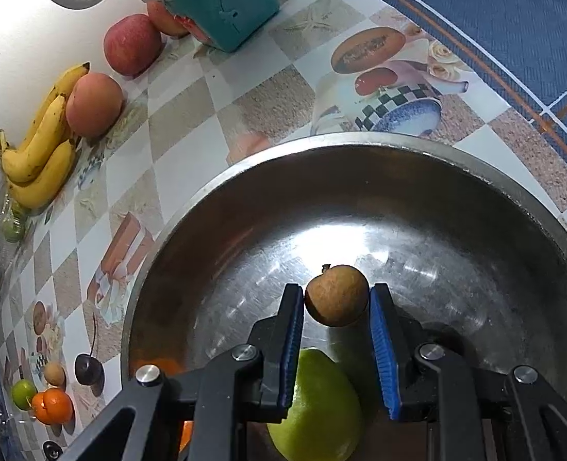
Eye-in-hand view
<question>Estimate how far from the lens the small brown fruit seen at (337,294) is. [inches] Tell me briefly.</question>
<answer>Maybe 4.5 inches.</answer>
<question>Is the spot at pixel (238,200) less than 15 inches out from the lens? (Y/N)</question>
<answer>Y</answer>
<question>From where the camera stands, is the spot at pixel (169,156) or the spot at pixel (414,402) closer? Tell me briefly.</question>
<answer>The spot at pixel (414,402) is the nearer one.</answer>
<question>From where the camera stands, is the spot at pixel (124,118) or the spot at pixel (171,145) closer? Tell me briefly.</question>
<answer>The spot at pixel (171,145) is closer.</answer>
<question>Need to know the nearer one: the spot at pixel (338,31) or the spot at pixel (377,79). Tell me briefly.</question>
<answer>The closer one is the spot at pixel (377,79).</answer>
